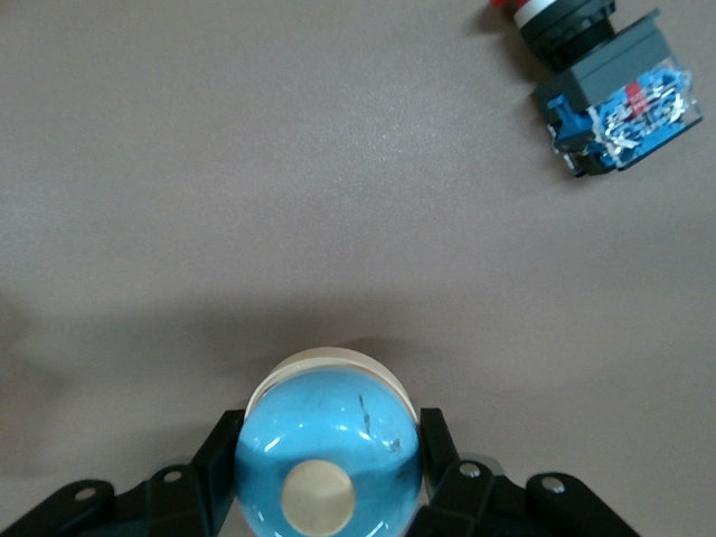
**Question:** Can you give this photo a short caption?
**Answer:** Round object between gripper fingers

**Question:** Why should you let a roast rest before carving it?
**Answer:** Resting lets the juices settle back into the meat, so fewer run out when it's carved.

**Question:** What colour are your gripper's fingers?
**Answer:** My gripper's fingers are black.

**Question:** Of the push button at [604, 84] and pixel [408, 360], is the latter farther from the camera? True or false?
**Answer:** true

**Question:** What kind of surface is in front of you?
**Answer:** A plain, smooth grey surface

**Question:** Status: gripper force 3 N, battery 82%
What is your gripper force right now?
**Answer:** My gripper force is 3 N.

